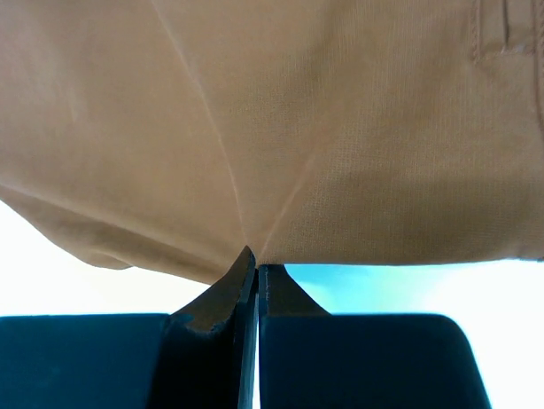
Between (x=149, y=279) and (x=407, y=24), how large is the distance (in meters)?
0.248

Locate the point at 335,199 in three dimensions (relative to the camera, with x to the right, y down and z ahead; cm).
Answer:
(2.6, -0.2, 14.2)

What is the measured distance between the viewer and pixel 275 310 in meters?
0.079

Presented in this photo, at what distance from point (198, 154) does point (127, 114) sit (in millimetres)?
61

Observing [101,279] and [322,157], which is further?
[101,279]

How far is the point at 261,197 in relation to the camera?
16.3cm

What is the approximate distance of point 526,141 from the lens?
0.400 feet

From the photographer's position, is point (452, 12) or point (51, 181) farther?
point (51, 181)

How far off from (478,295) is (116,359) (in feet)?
0.592

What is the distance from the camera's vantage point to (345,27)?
0.463ft

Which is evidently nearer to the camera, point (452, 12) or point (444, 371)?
point (444, 371)

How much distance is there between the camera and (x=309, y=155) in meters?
0.152

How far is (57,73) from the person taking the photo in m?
0.242

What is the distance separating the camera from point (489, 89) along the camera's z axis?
0.125 metres

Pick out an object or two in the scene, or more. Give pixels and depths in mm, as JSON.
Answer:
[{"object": "fabric", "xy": [299, 125], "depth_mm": 155}]

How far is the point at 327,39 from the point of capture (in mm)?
144

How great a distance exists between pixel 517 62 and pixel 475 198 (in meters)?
0.049

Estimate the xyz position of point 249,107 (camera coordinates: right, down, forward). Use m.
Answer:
(-0.011, -0.045, 0.163)
